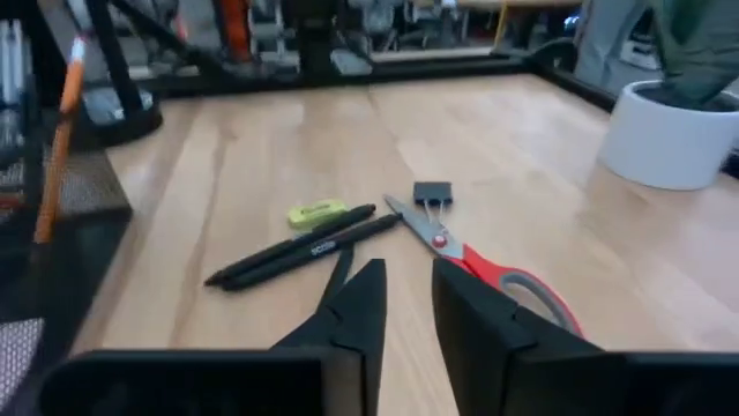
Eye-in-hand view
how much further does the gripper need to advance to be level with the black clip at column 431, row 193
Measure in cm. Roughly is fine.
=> 21 cm
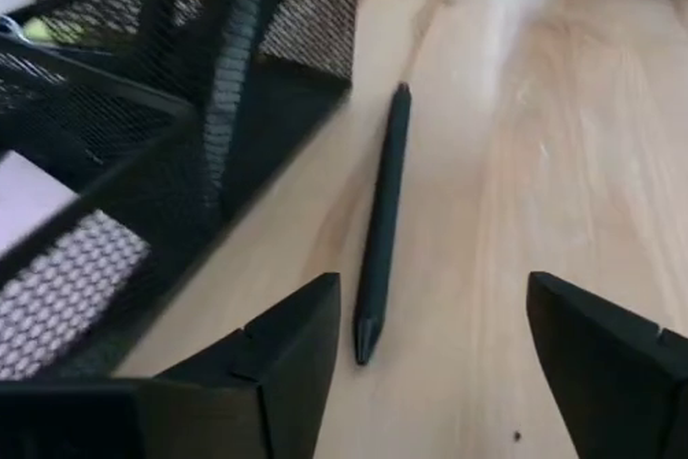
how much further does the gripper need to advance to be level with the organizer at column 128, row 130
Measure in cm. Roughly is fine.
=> 3 cm
